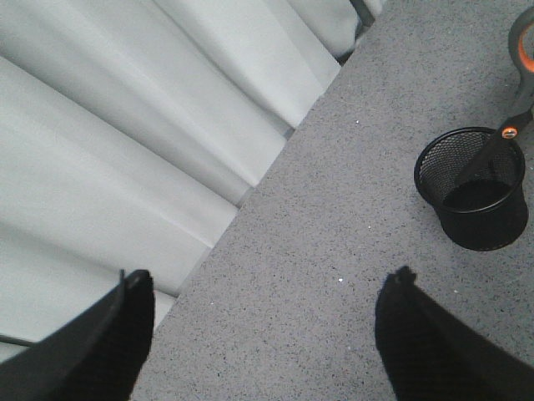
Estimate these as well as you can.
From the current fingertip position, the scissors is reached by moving 20.3 cm to the right, 0.8 cm up and 22.7 cm forward.
